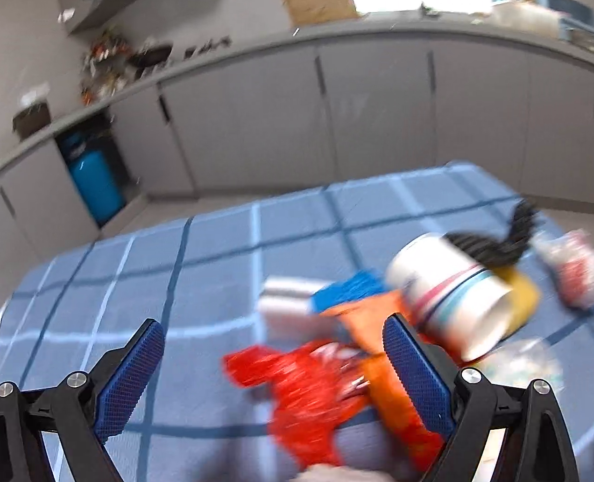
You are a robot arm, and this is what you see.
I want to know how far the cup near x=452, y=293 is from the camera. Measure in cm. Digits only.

17

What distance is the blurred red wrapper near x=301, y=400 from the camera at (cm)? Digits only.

15

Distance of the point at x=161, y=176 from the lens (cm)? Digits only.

157

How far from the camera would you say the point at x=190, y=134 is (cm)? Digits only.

133

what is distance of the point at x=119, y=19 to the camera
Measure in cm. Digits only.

139

